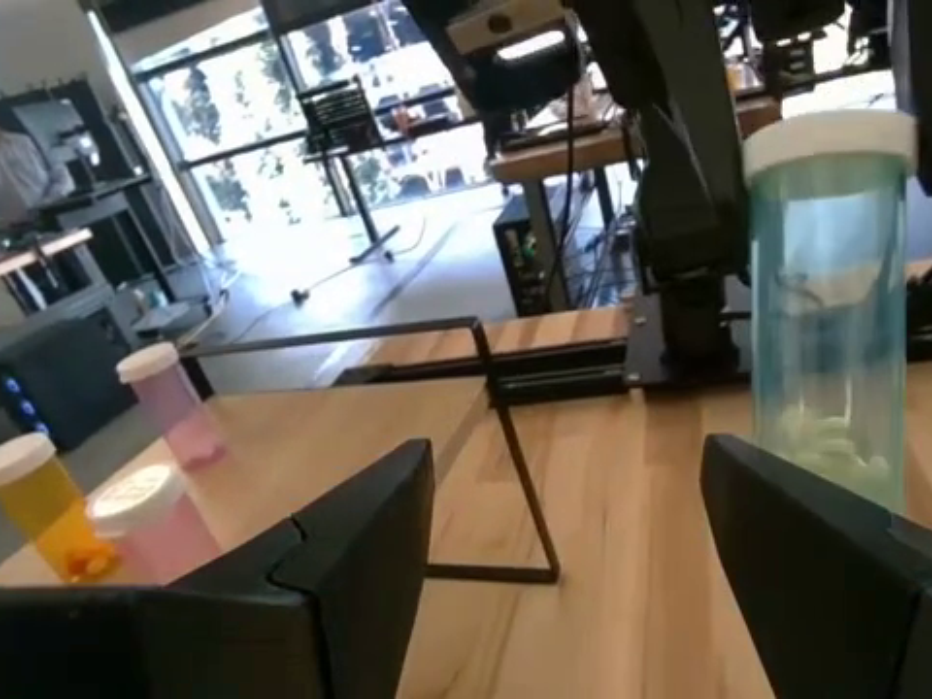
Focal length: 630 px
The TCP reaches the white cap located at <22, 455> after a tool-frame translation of 7.8 inches to the left, 2.5 inches down and 4.6 inches forward.
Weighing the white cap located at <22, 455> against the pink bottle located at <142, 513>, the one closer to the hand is the pink bottle.
